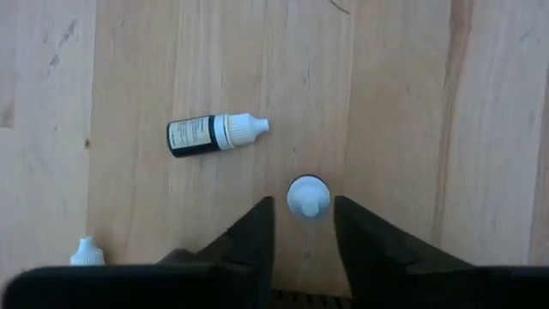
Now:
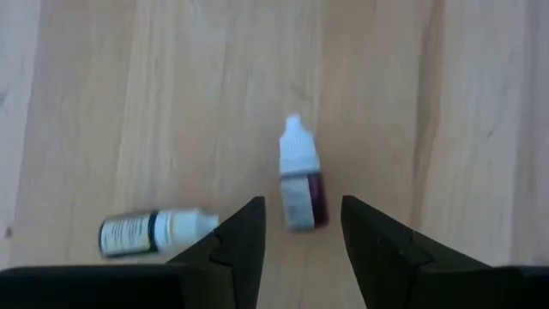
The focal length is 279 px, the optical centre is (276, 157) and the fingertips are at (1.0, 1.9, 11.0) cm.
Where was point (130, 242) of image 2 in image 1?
[194, 138]
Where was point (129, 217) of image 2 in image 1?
[191, 119]
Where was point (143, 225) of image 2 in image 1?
[204, 124]
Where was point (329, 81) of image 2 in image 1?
out of view
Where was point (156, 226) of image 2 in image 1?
[215, 124]
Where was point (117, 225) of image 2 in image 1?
[181, 124]
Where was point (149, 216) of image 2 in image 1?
[208, 118]
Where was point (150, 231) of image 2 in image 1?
[210, 128]
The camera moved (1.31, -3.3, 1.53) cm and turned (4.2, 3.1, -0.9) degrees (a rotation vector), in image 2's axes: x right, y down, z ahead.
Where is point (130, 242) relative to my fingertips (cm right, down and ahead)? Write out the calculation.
Match in image 1: (194, 138)
Lens distortion: small
With the camera's turn undone = (194, 138) rotated by (-4.2, -3.1, 0.9) degrees = (178, 157)
Parallax in y = 157 − 242 = -85 px
Pixels from centre = 157 − 157 = 0 px
Depth = (focal length × move down − pixels from centre × move ahead) ÷ parallax = (279 × (-3.3) − 0 × 1.53) ÷ (-85) = (-920.7 − 0) ÷ (-85) = -920.7 ÷ (-85) = 10.8 cm
Right of the camera = (x − centre x) × depth ÷ focal length = (130 − 276) × 10.8 ÷ 279 = -5.7 cm
Down from the camera = (y − centre y) × depth ÷ focal length = (242 − 157) × 10.8 ÷ 279 = 3.3 cm
Offset = (right, down, depth) − fingertips = (-5.7, 3.3, 10.8) − (1.0, 1.9, 11.0) = (-6.7, 1.4, -0.2) cm
Between the fingers? no
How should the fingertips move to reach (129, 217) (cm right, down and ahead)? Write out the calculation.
Match in image 1: (191, 119)
Lens distortion: small
With the camera's turn undone = (191, 119) rotated by (-4.2, -3.1, 0.9) degrees = (175, 138)
Parallax in y = 138 − 217 = -79 px
Pixels from centre = 138 − 157 = -19 px
Depth = (focal length × move down − pixels from centre × move ahead) ÷ parallax = (279 × (-3.3) − (-19) × 1.53) ÷ (-79) = (-920.7 − (-29.07)) ÷ (-79) = -891.63 ÷ (-79) = 11.3 cm
Right of the camera = (x − centre x) × depth ÷ focal length = (129 − 276) × 11.3 ÷ 279 = -6.0 cm
Down from the camera = (y − centre y) × depth ÷ focal length = (217 − 157) × 11.3 ÷ 279 = 2.4 cm
Offset = (right, down, depth) − fingertips = (-6.0, 2.4, 11.3) − (1.0, 1.9, 11.0) = (-7.0, 0.5, 0.3) cm
Between the fingers? no
